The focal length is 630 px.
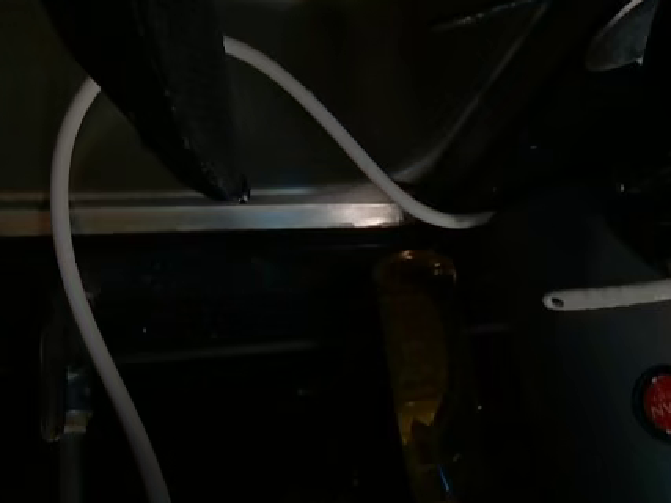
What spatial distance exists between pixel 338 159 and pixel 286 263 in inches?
3.76

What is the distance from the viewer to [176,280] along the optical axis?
49.4 cm

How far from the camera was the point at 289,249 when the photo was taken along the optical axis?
490mm

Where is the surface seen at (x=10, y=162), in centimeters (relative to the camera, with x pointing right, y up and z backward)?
(-21.3, 5.8, -42.2)

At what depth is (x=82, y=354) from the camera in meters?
0.418

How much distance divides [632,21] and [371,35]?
24.0 cm

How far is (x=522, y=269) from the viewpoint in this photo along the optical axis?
16.73 inches

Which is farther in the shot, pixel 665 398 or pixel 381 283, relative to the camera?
pixel 381 283

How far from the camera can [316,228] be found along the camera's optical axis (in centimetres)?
47.8

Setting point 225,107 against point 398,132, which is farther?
point 398,132

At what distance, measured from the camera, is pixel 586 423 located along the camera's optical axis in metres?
0.371

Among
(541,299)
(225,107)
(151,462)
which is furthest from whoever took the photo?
(541,299)

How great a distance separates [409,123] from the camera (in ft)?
1.445

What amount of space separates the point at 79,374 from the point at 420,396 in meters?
0.251

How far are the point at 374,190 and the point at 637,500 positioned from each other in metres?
0.269

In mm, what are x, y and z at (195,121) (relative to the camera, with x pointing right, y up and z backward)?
(-19, 17, -86)

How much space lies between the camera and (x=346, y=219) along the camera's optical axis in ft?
1.561

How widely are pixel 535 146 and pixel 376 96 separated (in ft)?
0.423

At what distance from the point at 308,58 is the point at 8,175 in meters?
0.222

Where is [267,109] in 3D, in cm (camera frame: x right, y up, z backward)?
(-5.0, 10.6, -47.3)

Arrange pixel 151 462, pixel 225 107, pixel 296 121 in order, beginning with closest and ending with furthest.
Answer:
1. pixel 225 107
2. pixel 151 462
3. pixel 296 121

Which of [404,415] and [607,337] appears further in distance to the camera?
[404,415]

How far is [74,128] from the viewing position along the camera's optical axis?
1.392 feet
